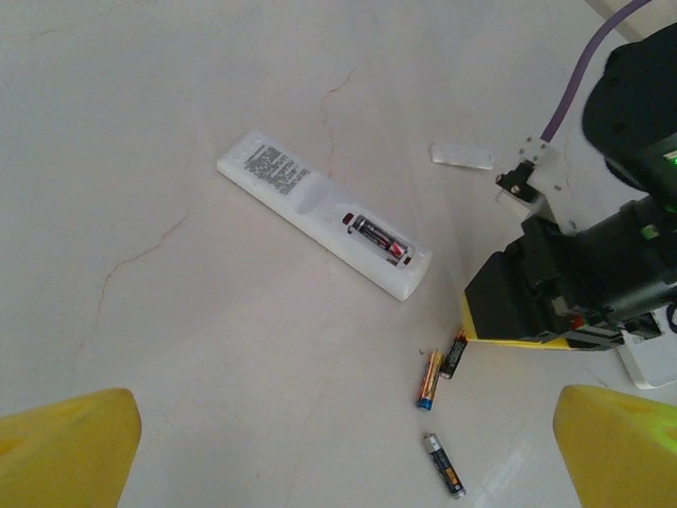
Which side of the dark battery at pixel x=434, y=447, left or right from the camera's view, can a gripper come in from sideways with no risk of bumping the long white remote? right
If this image were shown on a transparent display and viewed from its back, is the dark battery at pixel x=434, y=447 to the left or right of the long white remote? left
